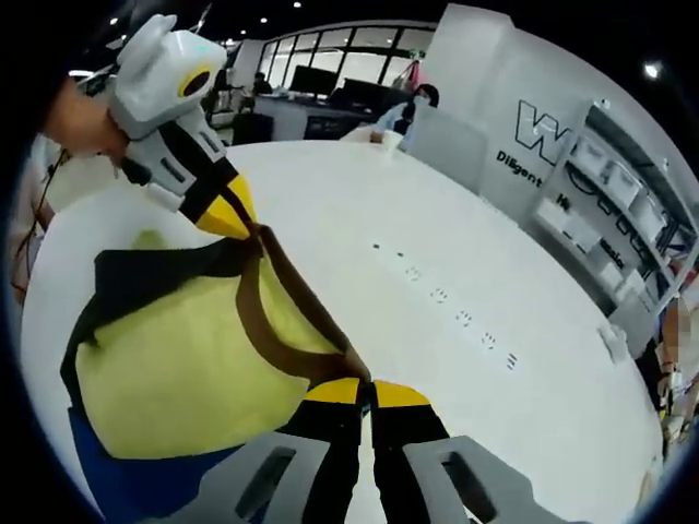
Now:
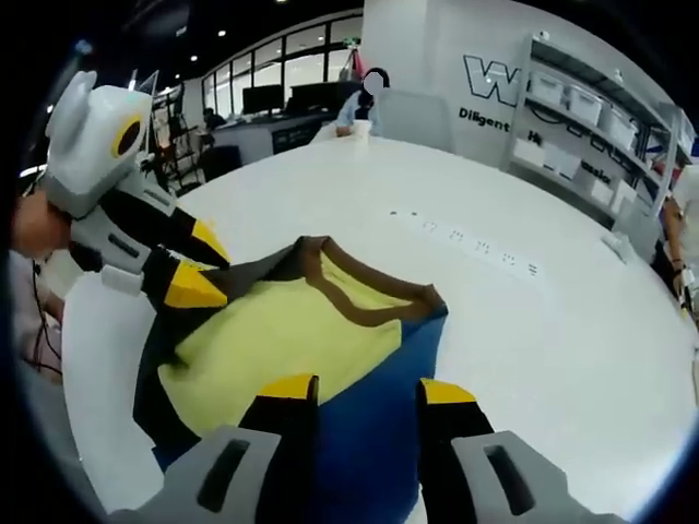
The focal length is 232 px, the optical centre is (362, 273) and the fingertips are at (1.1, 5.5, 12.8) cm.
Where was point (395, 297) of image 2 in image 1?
[324, 337]
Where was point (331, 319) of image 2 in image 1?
[241, 344]
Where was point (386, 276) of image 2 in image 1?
[322, 308]
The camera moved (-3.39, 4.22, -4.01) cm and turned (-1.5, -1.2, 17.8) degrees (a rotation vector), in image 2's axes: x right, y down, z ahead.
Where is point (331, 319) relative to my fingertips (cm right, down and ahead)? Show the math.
In image 1: (241, 344)
Lens distortion: too large to triangulate
Depth by eye: about 19.3 cm
Right of the camera = (x - centre x) * depth / focal length = (331 - 362) * 19.3 / 232 = -2.6 cm
Down from the camera = (y - centre y) * depth / focal length = (319 - 273) * 19.3 / 232 = 3.8 cm
From the fingertips = (right, down, depth) - fingertips = (-2.6, 3.8, 19.3) - (1.1, 5.5, 12.8) = (-3.7, -1.7, 6.5) cm
Would closing now pinch that exact spot? no
